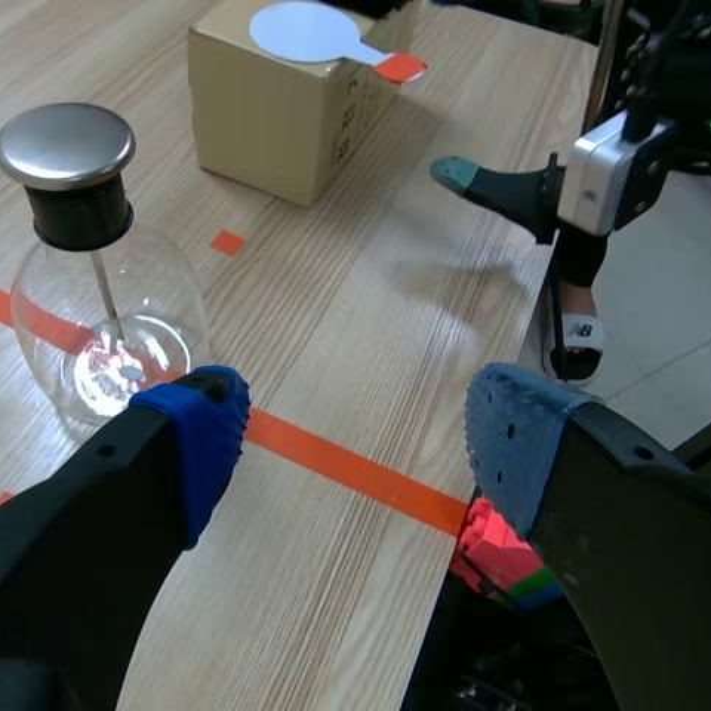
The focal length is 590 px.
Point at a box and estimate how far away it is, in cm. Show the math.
Pixel: (279, 125)
Edge pixels: (188, 47), (346, 159)
Size in the image = √((346 - 188)² + (159 - 47)²) = 194 px
Real size ≈ 13.3 cm
Depth = focal length × real size / size in the image = 590 × 13.3 / 194 = 40.4 cm
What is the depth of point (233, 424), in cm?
13.3
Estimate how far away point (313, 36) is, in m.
0.36
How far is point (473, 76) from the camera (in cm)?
53.5
